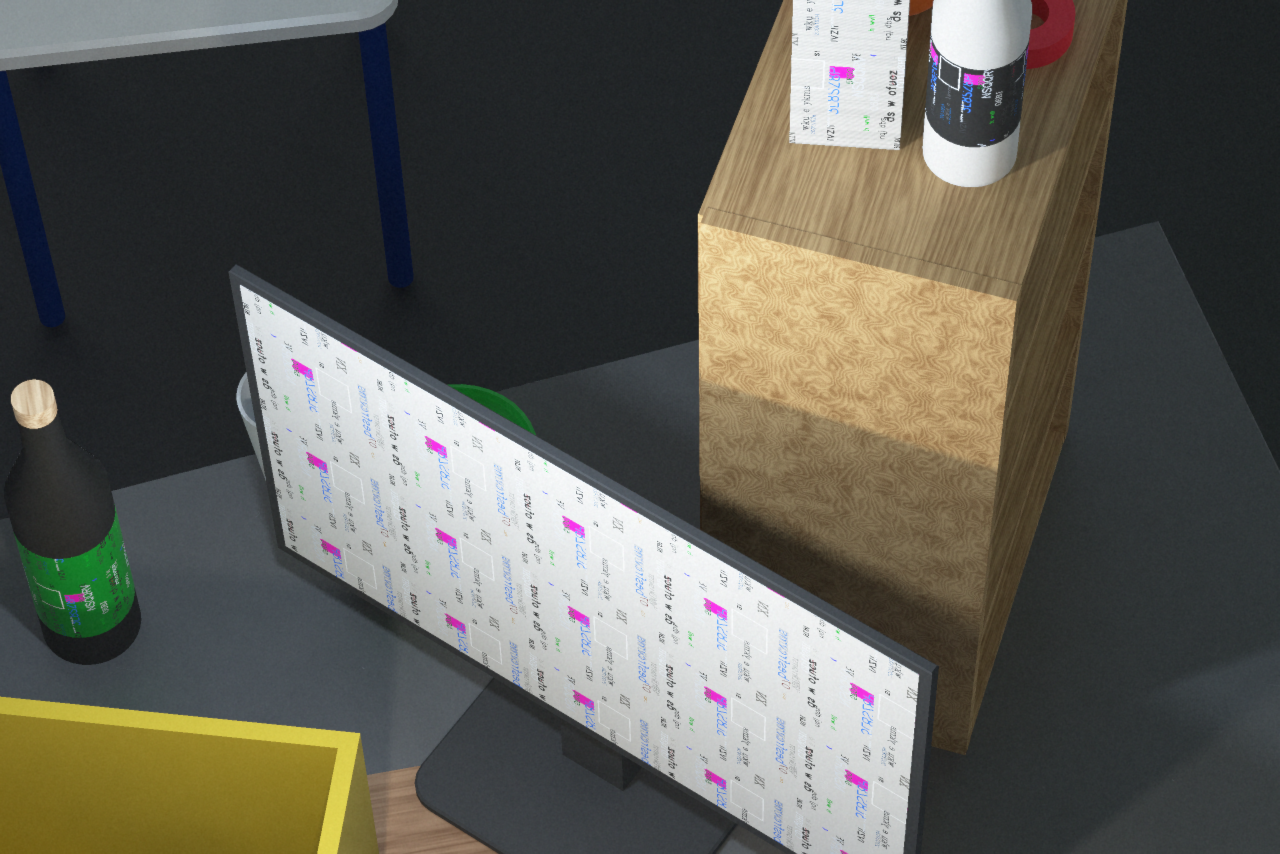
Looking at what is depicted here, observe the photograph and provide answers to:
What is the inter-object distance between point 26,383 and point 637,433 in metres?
0.543

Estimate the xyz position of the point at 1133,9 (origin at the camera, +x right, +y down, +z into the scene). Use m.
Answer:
(0.565, -0.478, 4.266)

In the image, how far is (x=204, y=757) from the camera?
2.567m

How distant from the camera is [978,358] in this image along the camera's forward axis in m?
2.364

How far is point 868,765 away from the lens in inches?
96.60

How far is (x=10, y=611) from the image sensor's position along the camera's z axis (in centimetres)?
285.8

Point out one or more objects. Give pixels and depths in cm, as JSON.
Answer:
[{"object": "bottle", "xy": [69, 537], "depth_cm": 268.6}]

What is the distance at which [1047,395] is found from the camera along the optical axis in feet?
9.091

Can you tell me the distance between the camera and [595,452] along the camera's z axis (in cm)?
293.2

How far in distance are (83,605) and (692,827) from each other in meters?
0.480

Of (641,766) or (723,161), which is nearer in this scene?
(723,161)

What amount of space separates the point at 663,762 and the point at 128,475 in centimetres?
140.9

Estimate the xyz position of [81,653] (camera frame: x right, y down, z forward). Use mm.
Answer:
(-422, 171, 2816)

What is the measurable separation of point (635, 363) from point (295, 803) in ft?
1.782

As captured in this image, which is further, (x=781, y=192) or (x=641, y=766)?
(x=641, y=766)

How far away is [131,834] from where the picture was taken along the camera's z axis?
267.7 cm

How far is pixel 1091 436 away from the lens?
2.933 m

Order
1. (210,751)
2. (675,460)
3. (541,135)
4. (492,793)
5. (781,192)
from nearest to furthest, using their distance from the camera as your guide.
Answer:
(781,192) < (210,751) < (492,793) < (675,460) < (541,135)
